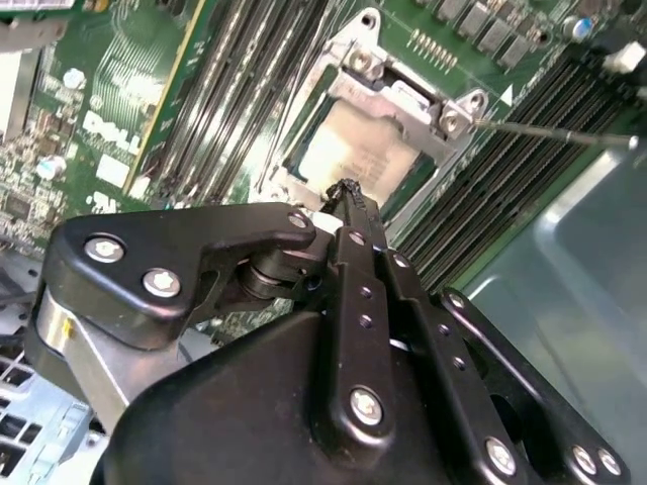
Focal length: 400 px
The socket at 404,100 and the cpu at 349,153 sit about 32 millimetres from each other.
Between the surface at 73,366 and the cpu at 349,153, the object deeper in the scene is the cpu at 349,153.
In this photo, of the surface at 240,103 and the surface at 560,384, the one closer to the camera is the surface at 560,384.
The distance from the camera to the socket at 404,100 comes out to 164 millimetres.
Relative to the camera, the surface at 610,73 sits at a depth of 151 millimetres.
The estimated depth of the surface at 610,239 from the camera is 160 millimetres.
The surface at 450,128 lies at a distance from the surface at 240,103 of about 91 millimetres.
